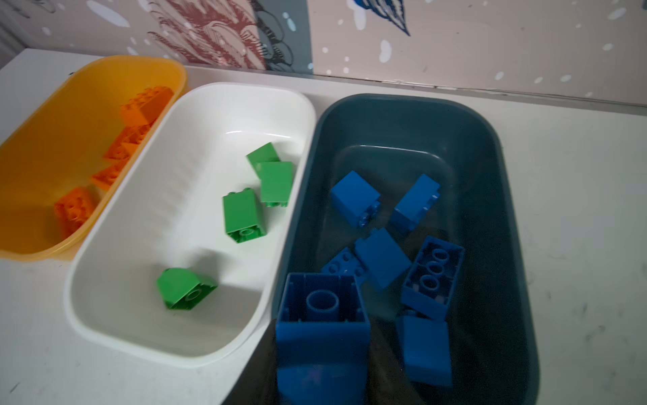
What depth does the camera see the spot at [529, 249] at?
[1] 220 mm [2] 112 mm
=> 1
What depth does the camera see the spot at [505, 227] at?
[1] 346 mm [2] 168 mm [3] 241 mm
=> 2
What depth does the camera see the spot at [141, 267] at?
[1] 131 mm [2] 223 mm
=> 2
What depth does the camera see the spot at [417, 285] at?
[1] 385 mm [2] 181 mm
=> 2
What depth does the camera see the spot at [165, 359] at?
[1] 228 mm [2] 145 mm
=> 2
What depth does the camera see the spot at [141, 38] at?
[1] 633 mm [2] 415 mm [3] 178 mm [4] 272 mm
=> 2
